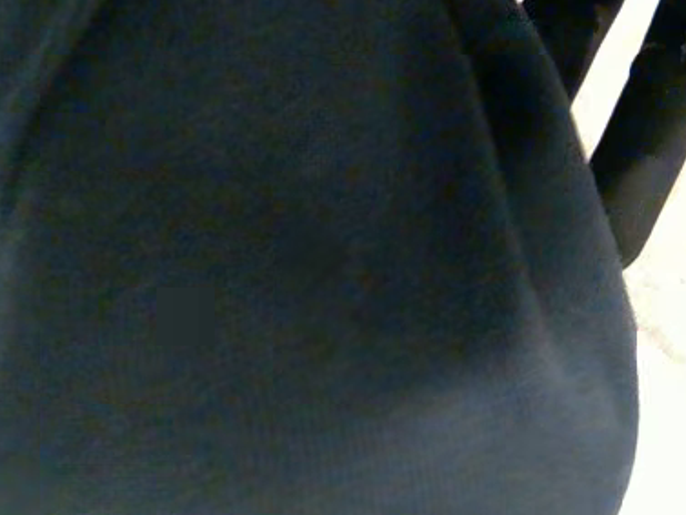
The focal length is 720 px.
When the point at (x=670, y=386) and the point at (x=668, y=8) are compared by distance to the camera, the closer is the point at (x=668, y=8).
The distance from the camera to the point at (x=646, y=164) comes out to 11.7 cm.
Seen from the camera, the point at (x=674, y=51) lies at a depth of 11.2 cm.
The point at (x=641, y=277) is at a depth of 61.3 cm.
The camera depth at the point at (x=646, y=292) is 60.9 cm.
